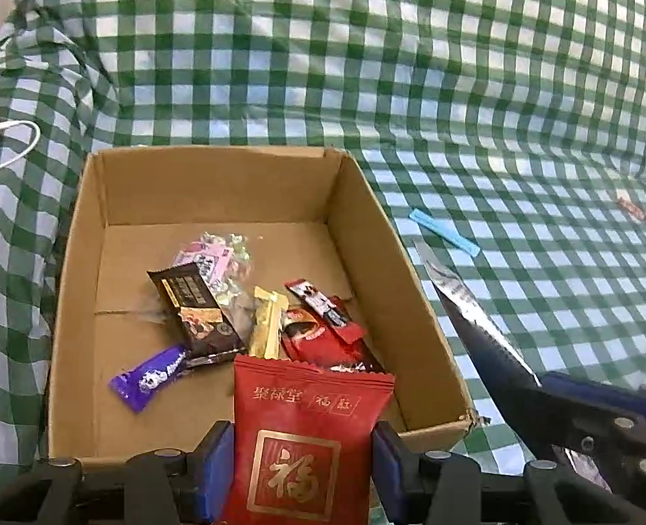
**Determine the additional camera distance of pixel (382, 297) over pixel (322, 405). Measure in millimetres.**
298

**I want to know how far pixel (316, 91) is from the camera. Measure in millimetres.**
750

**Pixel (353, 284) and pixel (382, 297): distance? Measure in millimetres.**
67

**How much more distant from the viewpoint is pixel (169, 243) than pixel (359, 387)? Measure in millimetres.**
356

